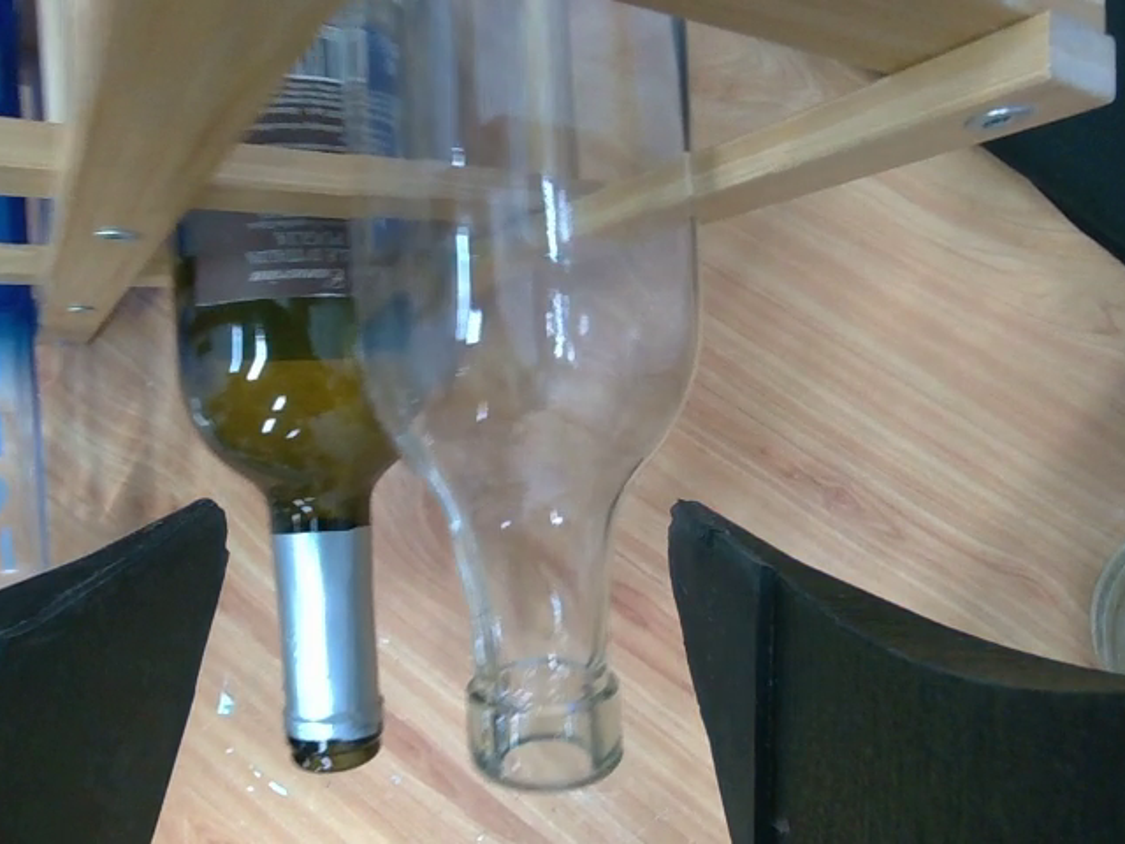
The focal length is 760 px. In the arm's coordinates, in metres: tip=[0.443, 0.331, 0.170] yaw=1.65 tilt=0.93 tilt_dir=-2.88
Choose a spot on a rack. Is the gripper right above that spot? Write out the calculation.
Rack: pixel (988, 69)
Going straight down, the gripper lands at: (446, 516)
Gap right in the picture: about 0.085 m
Gap up in the picture: about 0.064 m
Picture right, in the arm's axes = (cos(yaw), sin(yaw)) = (cos(1.65), sin(1.65)) = (-0.079, 0.997)
Picture up, in the arm's axes = (-sin(yaw), cos(yaw)) = (-0.997, -0.079)
Move = gap right * picture right + gap up * picture up = 0.085 * (-0.079, 0.997) + 0.064 * (-0.997, -0.079) = (-0.071, 0.080) m
New position = tip + move = (0.443, 0.331) + (-0.071, 0.080) = (0.372, 0.411) m
Distance to move = sqrt((-0.071)^2 + 0.080^2) = 0.107 m
Lined up (within 0.02 m)? 0.107 >= 0.02, so no
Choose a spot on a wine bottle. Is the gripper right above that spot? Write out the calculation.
Wine bottle: pixel (273, 391)
Going straight down, the gripper lands at: (446, 516)
Gap right in the picture: about -0.057 m
Gap up in the picture: about 0.029 m
Picture right, in the arm's axes = (cos(yaw), sin(yaw)) = (cos(1.65), sin(1.65)) = (-0.079, 0.997)
Picture up, in the arm's axes = (-sin(yaw), cos(yaw)) = (-0.997, -0.079)
Move = gap right * picture right + gap up * picture up = -0.057 * (-0.079, 0.997) + 0.029 * (-0.997, -0.079) = (-0.024, -0.059) m
New position = tip + move = (0.443, 0.331) + (-0.024, -0.059) = (0.419, 0.272) m
Distance to move = sqrt((-0.024)^2 + (-0.059)^2) = 0.064 m
Lined up (within 0.02 m)? 0.064 >= 0.02, so no
